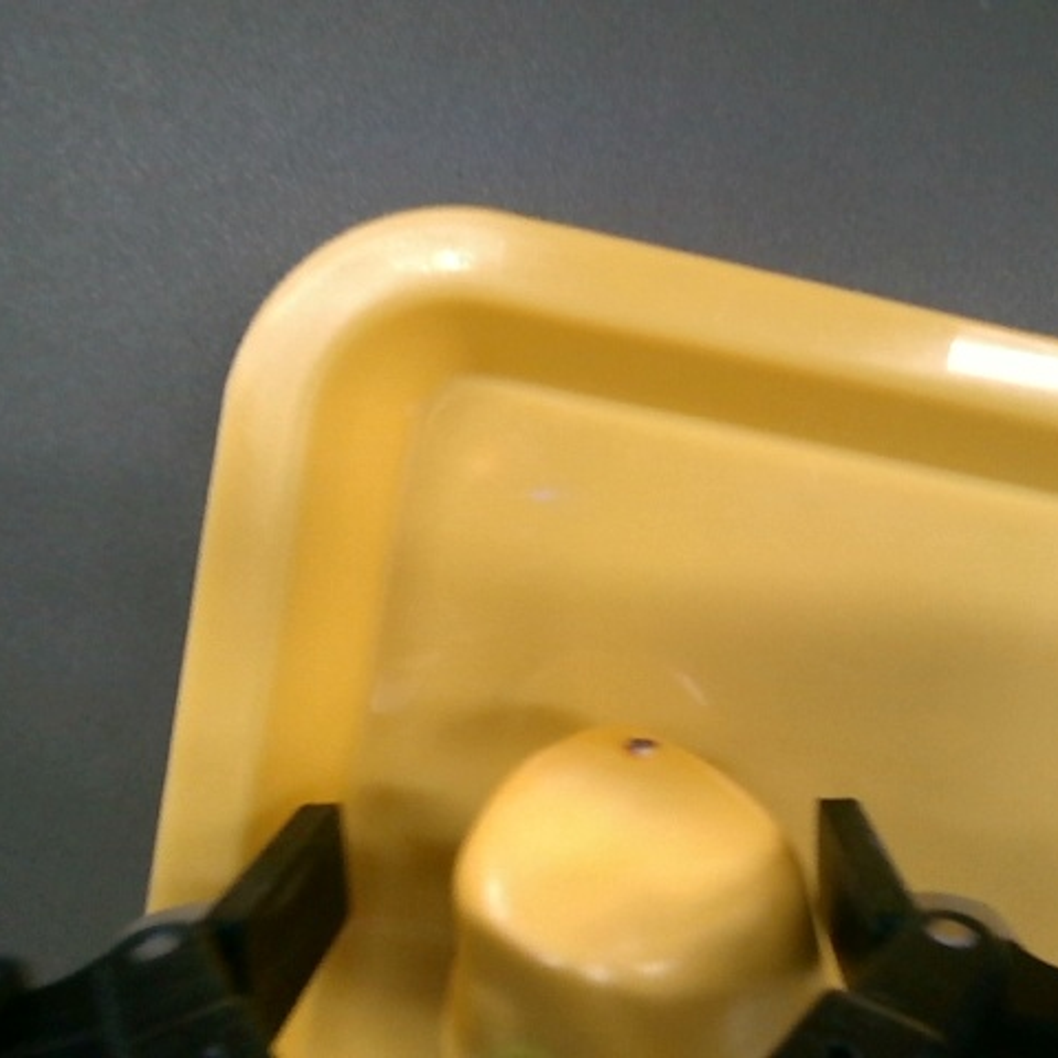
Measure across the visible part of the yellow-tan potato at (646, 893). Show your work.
True span ≈ 5.8 cm
Edge pixels: (452, 893), (807, 893)
Span in pixels = 807 − 452 = 355 px
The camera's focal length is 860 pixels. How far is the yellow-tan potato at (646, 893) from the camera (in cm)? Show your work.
Distance from the camera = focal length × true span / span in pixels = 860 × 5.8 / 355 = 14.1 cm
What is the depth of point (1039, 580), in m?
0.178
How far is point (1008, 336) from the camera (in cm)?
15.1
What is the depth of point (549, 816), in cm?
14.0
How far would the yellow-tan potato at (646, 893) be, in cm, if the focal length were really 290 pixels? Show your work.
Distance from the camera = focal length × true span / span in pixels = 290 × 5.8 / 355 = 4.7 cm
